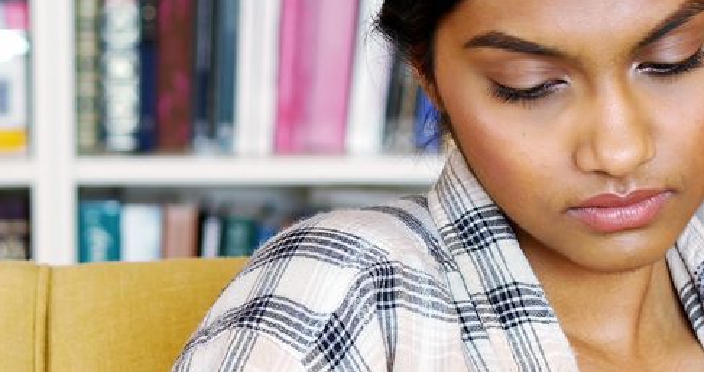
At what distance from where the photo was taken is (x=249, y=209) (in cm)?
207

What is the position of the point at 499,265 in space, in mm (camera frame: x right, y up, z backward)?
(81, -44, -957)

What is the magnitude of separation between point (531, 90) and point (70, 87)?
3.55 ft

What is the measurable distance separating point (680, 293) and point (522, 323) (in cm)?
19

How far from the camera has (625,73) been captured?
91cm

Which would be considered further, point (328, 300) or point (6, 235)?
point (6, 235)

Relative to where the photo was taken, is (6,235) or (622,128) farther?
(6,235)

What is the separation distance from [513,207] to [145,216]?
1098 mm

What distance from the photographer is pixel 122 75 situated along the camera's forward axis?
194 centimetres

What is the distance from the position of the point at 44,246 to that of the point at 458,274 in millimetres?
1058

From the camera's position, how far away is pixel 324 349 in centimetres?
83

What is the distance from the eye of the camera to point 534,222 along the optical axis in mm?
940

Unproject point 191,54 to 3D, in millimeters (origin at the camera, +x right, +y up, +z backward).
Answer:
(-185, 152, -1961)

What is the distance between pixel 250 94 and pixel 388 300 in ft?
3.72

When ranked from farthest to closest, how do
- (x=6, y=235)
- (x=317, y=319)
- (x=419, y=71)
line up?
1. (x=6, y=235)
2. (x=419, y=71)
3. (x=317, y=319)

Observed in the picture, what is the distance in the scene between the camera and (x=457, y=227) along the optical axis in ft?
3.18

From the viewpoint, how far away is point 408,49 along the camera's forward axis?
99 centimetres

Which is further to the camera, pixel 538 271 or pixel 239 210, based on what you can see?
pixel 239 210

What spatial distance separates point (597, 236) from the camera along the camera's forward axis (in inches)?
36.7

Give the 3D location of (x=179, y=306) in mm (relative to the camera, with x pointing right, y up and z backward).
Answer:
(-111, -77, -1094)

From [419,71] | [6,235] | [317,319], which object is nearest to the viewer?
[317,319]

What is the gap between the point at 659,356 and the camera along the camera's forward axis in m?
1.07
